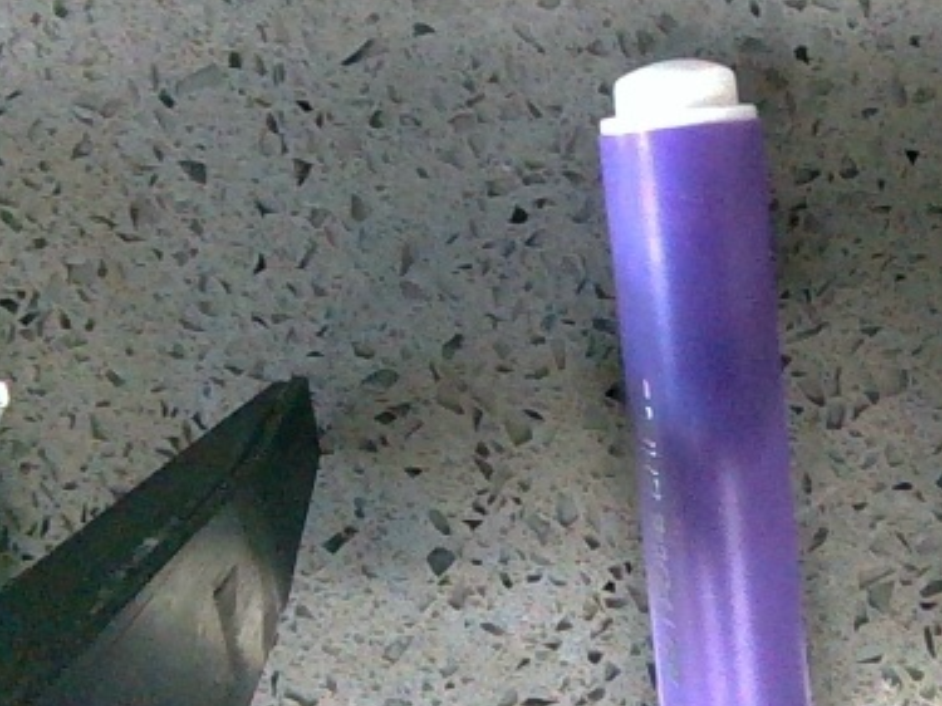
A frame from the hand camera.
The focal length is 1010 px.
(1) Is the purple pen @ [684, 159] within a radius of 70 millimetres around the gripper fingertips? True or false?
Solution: true
